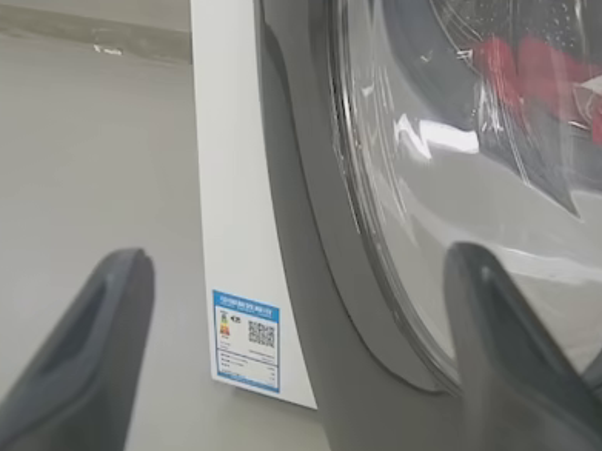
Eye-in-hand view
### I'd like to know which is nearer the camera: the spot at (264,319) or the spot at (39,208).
the spot at (264,319)

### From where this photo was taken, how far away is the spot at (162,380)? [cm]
80.0 cm

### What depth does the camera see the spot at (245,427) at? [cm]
75.0 cm

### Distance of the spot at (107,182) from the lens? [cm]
109.7 cm

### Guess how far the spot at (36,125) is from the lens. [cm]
124.1 cm

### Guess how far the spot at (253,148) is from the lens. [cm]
57.5 cm

